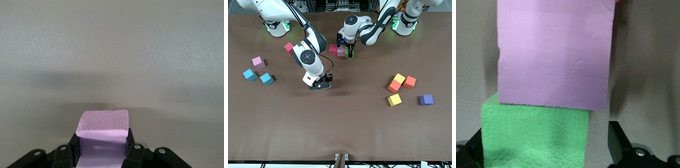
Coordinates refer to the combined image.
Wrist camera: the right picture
the green block seen at (x=535, y=140) lateral position vs fingertips ... Left: 0.6 centimeters
